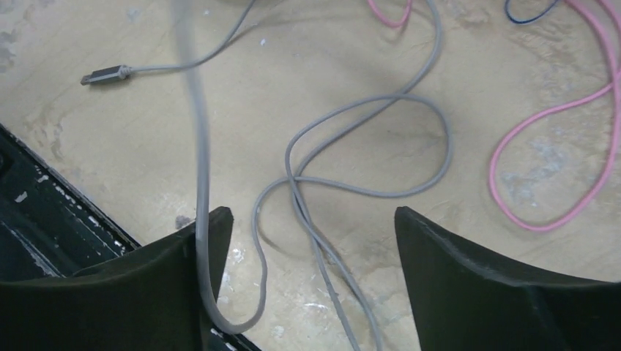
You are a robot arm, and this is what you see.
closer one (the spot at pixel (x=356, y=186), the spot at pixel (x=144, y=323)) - The spot at pixel (x=144, y=323)
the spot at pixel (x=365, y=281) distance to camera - 10.9 inches
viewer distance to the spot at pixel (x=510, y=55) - 11.1 inches
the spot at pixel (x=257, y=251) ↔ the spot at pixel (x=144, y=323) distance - 8.6 inches
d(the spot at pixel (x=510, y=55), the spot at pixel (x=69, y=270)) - 18.2 inches
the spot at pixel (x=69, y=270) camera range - 12.0 inches
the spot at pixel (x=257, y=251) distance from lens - 11.4 inches
